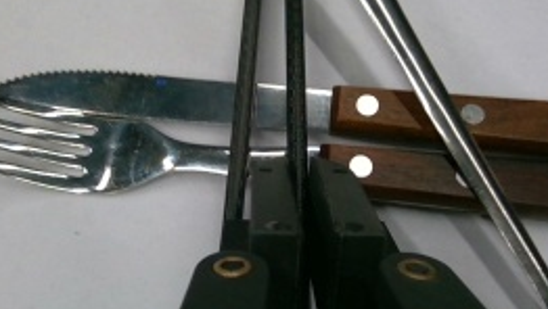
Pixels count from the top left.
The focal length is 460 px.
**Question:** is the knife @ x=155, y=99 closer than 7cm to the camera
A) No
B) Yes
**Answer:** A) No

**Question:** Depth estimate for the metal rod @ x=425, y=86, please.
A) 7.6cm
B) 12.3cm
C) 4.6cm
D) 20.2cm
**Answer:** B) 12.3cm

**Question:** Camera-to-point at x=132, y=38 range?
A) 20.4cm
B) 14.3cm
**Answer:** B) 14.3cm

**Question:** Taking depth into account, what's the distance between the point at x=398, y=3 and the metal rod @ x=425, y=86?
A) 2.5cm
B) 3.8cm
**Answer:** B) 3.8cm

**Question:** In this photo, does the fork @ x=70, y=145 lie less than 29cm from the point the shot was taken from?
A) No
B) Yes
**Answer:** B) Yes

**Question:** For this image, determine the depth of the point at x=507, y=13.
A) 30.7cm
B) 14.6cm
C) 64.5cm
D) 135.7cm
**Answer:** B) 14.6cm

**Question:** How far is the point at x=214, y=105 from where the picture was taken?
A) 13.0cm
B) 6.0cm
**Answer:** A) 13.0cm

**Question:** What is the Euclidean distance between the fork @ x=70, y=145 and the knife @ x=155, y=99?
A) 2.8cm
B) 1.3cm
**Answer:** A) 2.8cm

